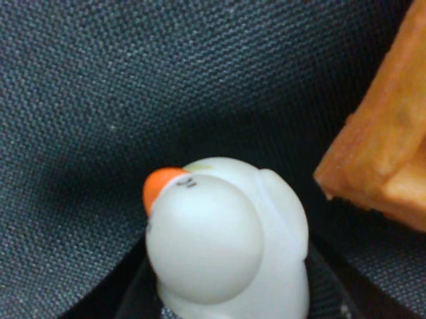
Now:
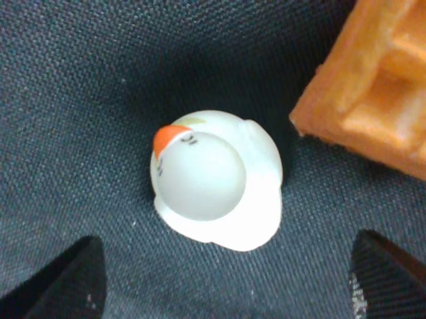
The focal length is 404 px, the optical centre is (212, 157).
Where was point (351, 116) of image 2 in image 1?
[395, 179]
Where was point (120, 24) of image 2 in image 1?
[110, 63]
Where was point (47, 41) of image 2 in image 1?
[21, 81]
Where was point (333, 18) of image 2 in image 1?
[361, 59]
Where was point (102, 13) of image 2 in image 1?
[89, 49]
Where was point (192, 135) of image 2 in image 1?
moved
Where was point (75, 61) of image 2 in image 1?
[55, 105]
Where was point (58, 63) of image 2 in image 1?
[34, 107]
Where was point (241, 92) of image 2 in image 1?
[253, 142]
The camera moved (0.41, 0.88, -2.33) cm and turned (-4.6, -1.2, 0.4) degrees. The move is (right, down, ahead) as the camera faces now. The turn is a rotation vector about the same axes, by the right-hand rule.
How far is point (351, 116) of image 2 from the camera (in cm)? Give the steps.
In image 1: (395, 179)
Lens distortion: small
With the camera's turn undone = (395, 179) rotated by (4.6, 1.2, -0.4) degrees = (405, 145)
Parallax in x = 405 - 351 = 54 px
Pixels from centre = 405 - 212 = 193 px
Depth = (focal length · move right - pixels from centre · move ahead) / parallax = (404 · 0.41 - 193 · (-2.33)) / 54 = (165.64 - (-449.69)) / 54 = 615.33 / 54 = 11.4 cm
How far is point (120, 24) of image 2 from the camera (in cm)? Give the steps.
In image 1: (110, 63)
Lens distortion: small
With the camera's turn undone = (110, 63) rotated by (4.6, 1.2, -0.4) degrees = (116, 29)
Parallax in y = 29 - 24 = 5 px, too small to triangulate
Estimated depth ≈ 13.3 cm
